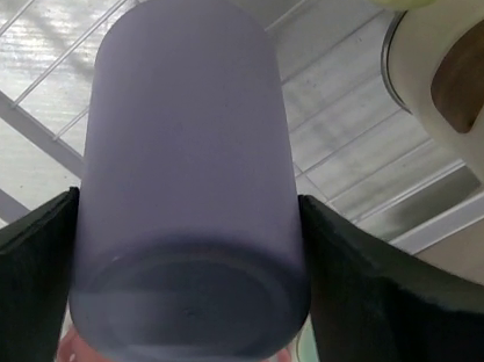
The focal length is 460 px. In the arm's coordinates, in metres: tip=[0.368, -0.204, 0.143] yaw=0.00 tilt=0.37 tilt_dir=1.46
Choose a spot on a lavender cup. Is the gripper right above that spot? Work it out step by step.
Lavender cup: pixel (186, 192)
Where the gripper would land: (189, 201)
Error right in the picture ≈ 0.000 m
Error up in the picture ≈ 0.028 m
Picture right, in the arm's axes = (cos(yaw), sin(yaw)) = (cos(0.00), sin(0.00)) = (1.000, 0.000)
Picture up, in the arm's axes = (-sin(yaw), cos(yaw)) = (0.000, 1.000)
Move = error right × picture right + error up × picture up = 0.000 × (1.000, 0.000) + 0.028 × (0.000, 1.000) = (0.000, 0.028) m
New position = tip + move = (0.368, -0.204) + (0.000, 0.028) = (0.368, -0.176) m
Length of the move = √(0.000² + 0.028²) = 0.028 m
Lined up (within 0.02 m)? 0.028 ≥ 0.02, so no
